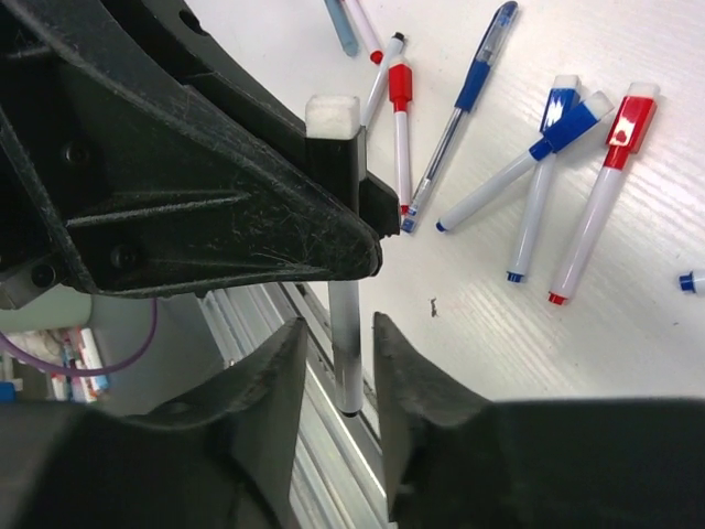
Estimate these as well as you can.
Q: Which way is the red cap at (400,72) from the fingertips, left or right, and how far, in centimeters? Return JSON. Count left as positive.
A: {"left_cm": -3.8}
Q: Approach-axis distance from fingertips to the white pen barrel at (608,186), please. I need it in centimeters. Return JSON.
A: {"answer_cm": 8.2}
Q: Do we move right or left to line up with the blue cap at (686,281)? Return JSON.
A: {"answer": "right"}
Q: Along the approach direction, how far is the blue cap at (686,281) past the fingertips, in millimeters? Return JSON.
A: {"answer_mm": 31}
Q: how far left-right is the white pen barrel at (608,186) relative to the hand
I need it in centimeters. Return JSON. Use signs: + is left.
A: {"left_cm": -12.8}
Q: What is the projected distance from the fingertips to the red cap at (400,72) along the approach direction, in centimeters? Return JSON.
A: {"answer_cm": 21.1}
